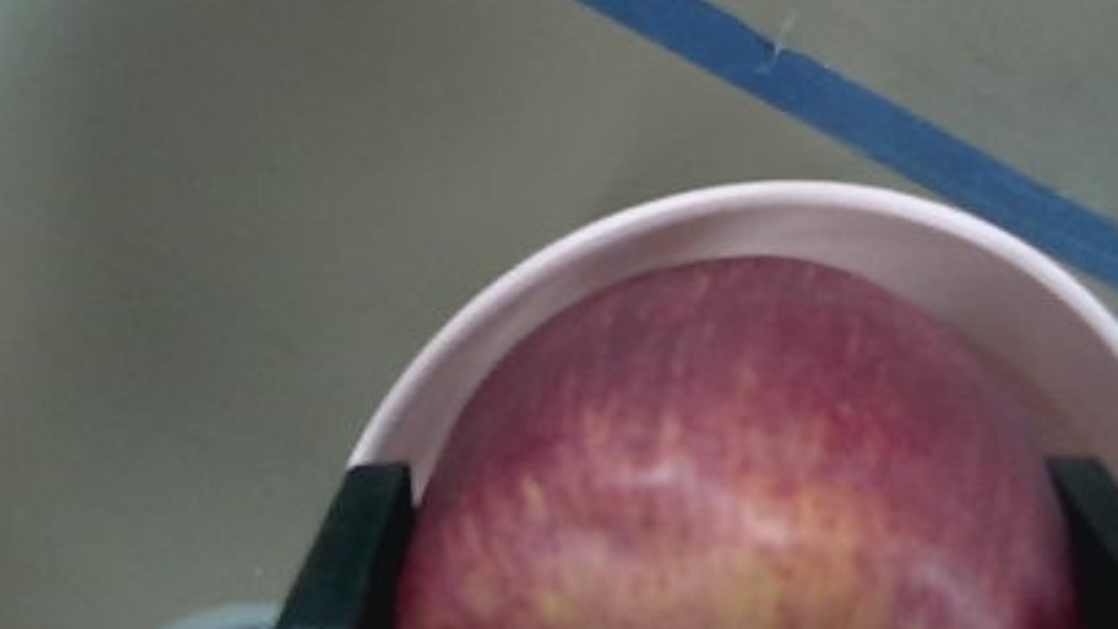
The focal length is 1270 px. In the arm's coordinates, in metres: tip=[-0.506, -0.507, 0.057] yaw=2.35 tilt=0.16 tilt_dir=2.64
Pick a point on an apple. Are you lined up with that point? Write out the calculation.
Apple: pixel (735, 608)
Spot straight below the gripper: (720, 524)
Offset right in the image ≈ -0.006 m
Offset up in the image ≈ 0.009 m (measured in the arm's xy plane; from this camera angle, the point appears below the landing spot)
Image right, in the arm's axes = (cos(yaw), sin(yaw)) = (cos(2.35), sin(2.35)) = (-0.703, 0.711)
Image up, in the arm's axes = (-sin(yaw), cos(yaw)) = (-0.711, -0.703)
Move = offset right × image right + offset up × image up = -0.006 × (-0.703, 0.711) + 0.009 × (-0.711, -0.703) = (-0.002, -0.011) m
Target = tip + move = (-0.506, -0.507) + (-0.002, -0.011) = (-0.508, -0.518) m
Length of the move = √((-0.002)² + (-0.011)²) = 0.011 m
Lined up (within 0.02 m)? 0.011 < 0.02, so yes
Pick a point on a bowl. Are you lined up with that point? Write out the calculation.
Bowl: pixel (1100, 404)
Spot straight below the gripper: (720, 524)
Offset right in the image ≈ 0.078 m
Offset up in the image ≈ -0.005 m (measured in the arm's xy plane; from this camera angle, the point appears above the landing spot)
Image right, in the arm's axes = (cos(yaw), sin(yaw)) = (cos(2.35), sin(2.35)) = (-0.703, 0.711)
Image up, in the arm's axes = (-sin(yaw), cos(yaw)) = (-0.711, -0.703)
Move = offset right × image right + offset up × image up = 0.078 × (-0.703, 0.711) + (-0.005) × (-0.711, -0.703) = (-0.051, 0.059) m
Target = tip + move = (-0.506, -0.507) + (-0.051, 0.059) = (-0.557, -0.448) m
Length of the move = √((-0.051)² + 0.059²) = 0.078 m
Lined up (within 0.02 m)? 0.078 ≥ 0.02, so no
